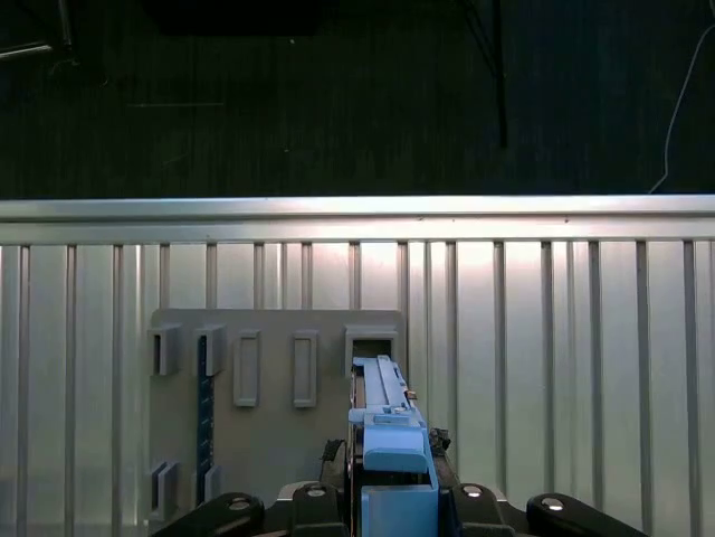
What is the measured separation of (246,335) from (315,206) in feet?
0.39

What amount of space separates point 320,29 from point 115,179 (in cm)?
68.0

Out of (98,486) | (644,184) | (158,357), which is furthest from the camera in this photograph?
(644,184)

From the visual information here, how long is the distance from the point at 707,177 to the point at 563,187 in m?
0.39

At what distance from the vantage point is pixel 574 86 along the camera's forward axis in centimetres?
117.9

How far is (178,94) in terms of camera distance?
118.1 cm

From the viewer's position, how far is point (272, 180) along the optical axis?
1.17m

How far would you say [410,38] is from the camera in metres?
1.18

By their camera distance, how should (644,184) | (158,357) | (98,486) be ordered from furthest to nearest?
(644,184) → (98,486) → (158,357)

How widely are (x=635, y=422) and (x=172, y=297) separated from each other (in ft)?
1.30

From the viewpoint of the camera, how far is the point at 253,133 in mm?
1177

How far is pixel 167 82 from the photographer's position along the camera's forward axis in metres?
1.18

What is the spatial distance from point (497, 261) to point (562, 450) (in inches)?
6.49

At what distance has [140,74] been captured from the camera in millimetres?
1182

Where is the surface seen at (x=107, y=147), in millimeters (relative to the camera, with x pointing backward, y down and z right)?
(-1179, -343, -666)

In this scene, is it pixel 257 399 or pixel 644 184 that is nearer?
pixel 257 399

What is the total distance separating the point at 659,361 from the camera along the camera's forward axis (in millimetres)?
364

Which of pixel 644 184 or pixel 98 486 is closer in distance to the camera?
pixel 98 486

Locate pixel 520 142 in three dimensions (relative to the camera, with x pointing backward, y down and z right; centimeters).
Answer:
(-117.3, -35.1, 43.7)

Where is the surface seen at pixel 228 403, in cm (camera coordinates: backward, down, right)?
(-35.4, 10.3, -10.2)

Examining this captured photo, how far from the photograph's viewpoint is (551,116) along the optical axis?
117.6 cm

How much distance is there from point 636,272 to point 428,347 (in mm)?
185

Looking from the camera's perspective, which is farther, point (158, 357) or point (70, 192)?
point (70, 192)
